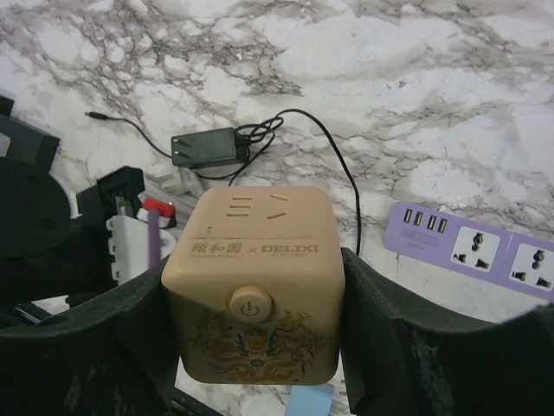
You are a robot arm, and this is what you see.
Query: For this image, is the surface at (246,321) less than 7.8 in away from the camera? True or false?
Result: true
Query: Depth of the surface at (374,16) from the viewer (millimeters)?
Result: Somewhere near 357 mm.
